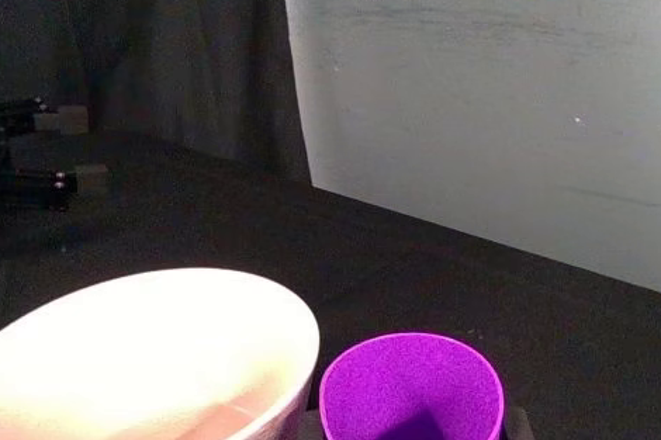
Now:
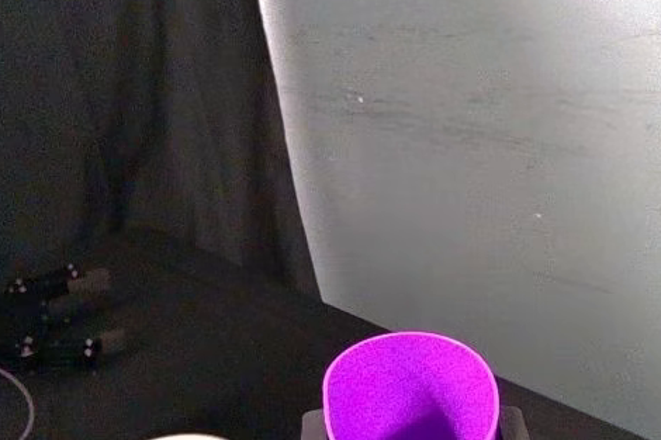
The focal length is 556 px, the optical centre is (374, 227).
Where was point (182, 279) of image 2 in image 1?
[169, 171]
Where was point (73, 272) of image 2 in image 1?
[41, 105]
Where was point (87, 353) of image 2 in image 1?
[58, 185]
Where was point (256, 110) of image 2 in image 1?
[258, 3]
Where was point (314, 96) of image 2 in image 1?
out of view
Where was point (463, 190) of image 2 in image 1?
[490, 95]
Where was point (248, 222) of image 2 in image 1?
[242, 136]
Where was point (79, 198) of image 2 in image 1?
[51, 88]
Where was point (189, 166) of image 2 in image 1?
[178, 67]
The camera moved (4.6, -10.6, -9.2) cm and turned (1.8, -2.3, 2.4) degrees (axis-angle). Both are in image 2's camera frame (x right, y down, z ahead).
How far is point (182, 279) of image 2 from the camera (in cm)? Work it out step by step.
Match in image 1: (169, 171)
Lens distortion: small
Without the rotation = (169, 171) rotated by (-1.8, 2.3, -2.4) degrees = (193, 197)
Disparity in y = 197 − 279 = -82 px
Pixels from centre = 197 − 227 = -30 px
Depth = (focal length × move down − pixels from centre × move ahead) / disparity = (556 × (-10.6) − (-30) × (-9.2)) / (-82) = (-5893.6 − 276) / (-82) = -6169.6 / (-82) = 75.2 cm
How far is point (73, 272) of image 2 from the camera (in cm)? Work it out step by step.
Match in image 1: (41, 105)
Lens distortion: small
Without the rotation = (41, 105) rotated by (-1.8, 2.3, -2.4) degrees = (68, 139)
Disparity in y = 139 − 272 = -133 px
Pixels from centre = 139 − 227 = -88 px
Depth = (focal length × move down − pixels from centre × move ahead) / disparity = (556 × (-10.6) − (-88) × (-9.2)) / (-133) = (-5893.6 − 809.6) / (-133) = -6703.2 / (-133) = 50.4 cm
